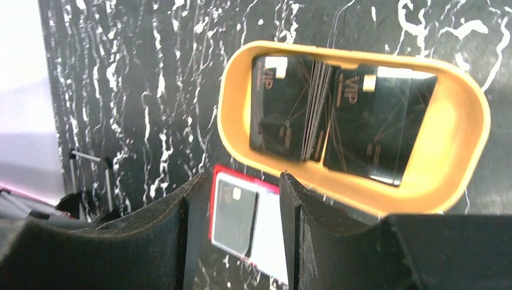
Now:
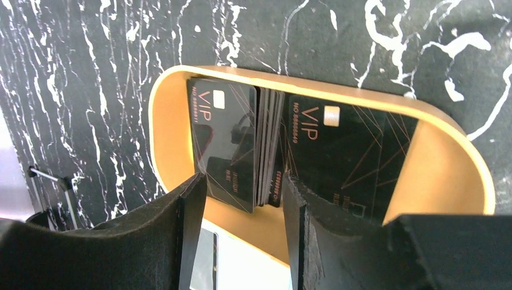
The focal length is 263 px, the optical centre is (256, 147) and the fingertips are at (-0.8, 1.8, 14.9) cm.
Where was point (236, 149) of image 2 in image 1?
[292, 109]
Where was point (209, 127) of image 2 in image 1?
[269, 94]
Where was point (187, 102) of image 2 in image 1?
[250, 76]
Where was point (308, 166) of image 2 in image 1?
[348, 124]
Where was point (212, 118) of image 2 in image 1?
[273, 86]
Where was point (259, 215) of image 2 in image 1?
[304, 165]
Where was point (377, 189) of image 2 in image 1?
[403, 139]
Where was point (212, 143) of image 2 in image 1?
[270, 107]
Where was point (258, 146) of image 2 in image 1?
[309, 107]
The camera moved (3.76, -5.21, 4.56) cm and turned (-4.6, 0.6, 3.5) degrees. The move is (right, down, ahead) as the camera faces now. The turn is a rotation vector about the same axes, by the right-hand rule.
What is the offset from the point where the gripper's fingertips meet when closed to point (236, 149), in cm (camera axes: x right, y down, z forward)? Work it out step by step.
In image 1: (292, 109)
Lens distortion: small
Without the rotation = (292, 109) rotated by (4.6, -0.6, -3.5) degrees = (287, 85)
Parallax in y = 85 − 149 = -64 px
Pixels from centre = 85 − 147 = -62 px
Depth = (focal length × move down − pixels from centre × move ahead) / parallax = (263 × (-5.21) − (-62) × 4.56) / (-64) = (-1370.23 − (-282.72)) / (-64) = -1087.51 / (-64) = 17.0 cm
Right of the camera = (x − centre x) × depth / focal length = (236 − 256) × 17.0 / 263 = -1.3 cm
Down from the camera = (y − centre y) × depth / focal length = (149 − 147) × 17.0 / 263 = 0.1 cm
From the fingertips = (right, down, depth) − fingertips = (-1.3, 0.1, 17.0) − (-0.8, 1.8, 14.9) = (-0.5, -1.7, 2.1) cm
Between the fingers? no
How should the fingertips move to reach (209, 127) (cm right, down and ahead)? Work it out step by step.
In image 1: (269, 94)
Lens distortion: small
Without the rotation = (269, 94) rotated by (4.6, -0.6, -3.5) degrees = (262, 71)
Parallax in y = 71 − 127 = -56 px
Pixels from centre = 71 − 147 = -76 px
Depth = (focal length × move down − pixels from centre × move ahead) / parallax = (263 × (-5.21) − (-76) × 4.56) / (-56) = (-1370.23 − (-346.56)) / (-56) = -1023.67 / (-56) = 18.3 cm
Right of the camera = (x − centre x) × depth / focal length = (209 − 256) × 18.3 / 263 = -3.3 cm
Down from the camera = (y − centre y) × depth / focal length = (127 − 147) × 18.3 / 263 = -1.4 cm
From the fingertips = (right, down, depth) − fingertips = (-3.3, -1.4, 18.3) − (-0.8, 1.8, 14.9) = (-2.5, -3.2, 3.4) cm
Between the fingers? no
